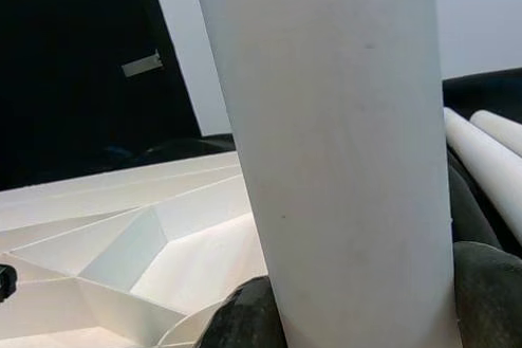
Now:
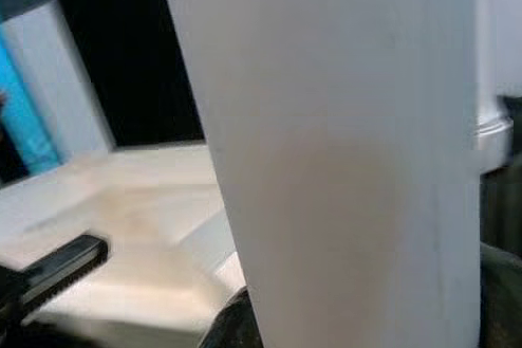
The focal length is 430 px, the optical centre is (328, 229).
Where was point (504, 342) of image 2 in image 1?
on the gripper
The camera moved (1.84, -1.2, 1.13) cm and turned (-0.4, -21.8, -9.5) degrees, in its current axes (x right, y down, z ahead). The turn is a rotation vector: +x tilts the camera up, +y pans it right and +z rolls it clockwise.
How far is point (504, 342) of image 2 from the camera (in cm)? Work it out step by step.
Same point in image 1: it moves with the camera, so can't triangulate
Depth by eye ≈ 6.1 cm
